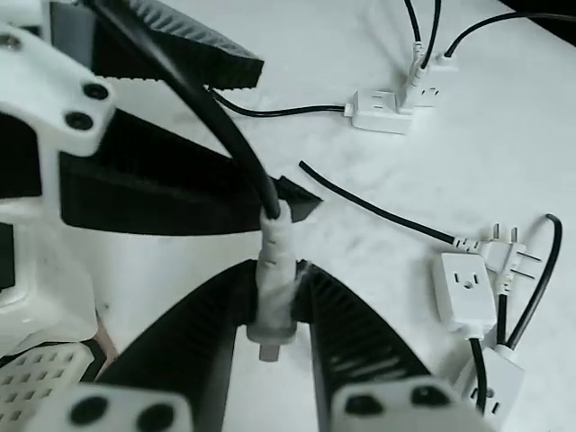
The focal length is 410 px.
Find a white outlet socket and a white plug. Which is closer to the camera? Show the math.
White outlet socket: at (463, 289), depth ≈ 25.4 cm
White plug: at (274, 238), depth ≈ 11.4 cm
Depths: 11.4 < 25.4
Closer: white plug
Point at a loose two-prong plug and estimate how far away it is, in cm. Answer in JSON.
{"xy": [507, 244], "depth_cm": 26.9}
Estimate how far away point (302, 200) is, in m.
0.124
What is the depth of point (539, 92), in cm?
38.3
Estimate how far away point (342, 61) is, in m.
0.401
